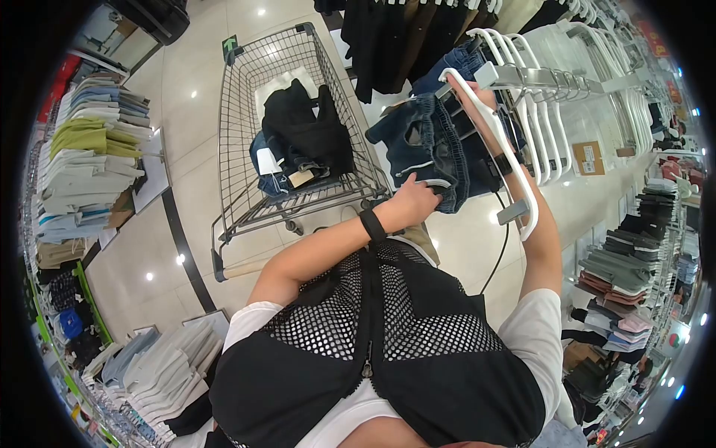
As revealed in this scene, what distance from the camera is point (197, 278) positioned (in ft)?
4.503

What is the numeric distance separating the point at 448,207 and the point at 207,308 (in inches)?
71.57

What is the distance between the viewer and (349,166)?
0.817 meters

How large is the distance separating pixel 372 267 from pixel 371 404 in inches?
9.68

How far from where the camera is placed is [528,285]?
1.006 ft

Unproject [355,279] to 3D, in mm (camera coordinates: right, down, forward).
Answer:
(-19, 75, 350)

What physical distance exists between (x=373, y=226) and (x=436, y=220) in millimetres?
1097

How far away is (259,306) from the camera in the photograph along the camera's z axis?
0.292m

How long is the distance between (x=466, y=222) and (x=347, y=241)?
1.211m

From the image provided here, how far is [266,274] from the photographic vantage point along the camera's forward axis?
36.0cm

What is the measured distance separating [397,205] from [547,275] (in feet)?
0.966

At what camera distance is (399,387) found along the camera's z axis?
17.1 cm

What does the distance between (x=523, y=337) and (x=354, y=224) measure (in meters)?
0.326

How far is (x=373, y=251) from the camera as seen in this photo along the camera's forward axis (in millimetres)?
438

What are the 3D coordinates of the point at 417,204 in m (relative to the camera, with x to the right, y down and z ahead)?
(0.094, -0.050, 0.420)

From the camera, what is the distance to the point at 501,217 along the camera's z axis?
1.021 ft

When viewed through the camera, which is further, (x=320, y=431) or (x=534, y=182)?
(x=534, y=182)

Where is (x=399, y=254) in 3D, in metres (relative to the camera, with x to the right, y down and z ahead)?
(0.063, 0.045, 0.441)

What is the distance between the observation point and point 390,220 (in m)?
0.400
